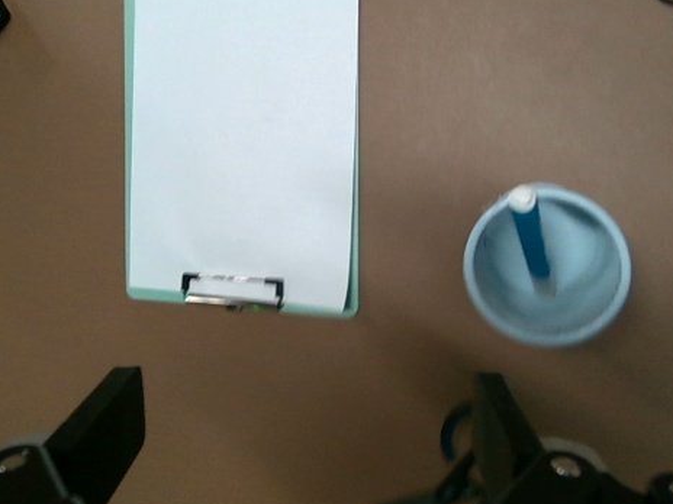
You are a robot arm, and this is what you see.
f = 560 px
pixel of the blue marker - (x=531, y=235)
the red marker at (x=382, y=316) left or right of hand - Not in this picture.
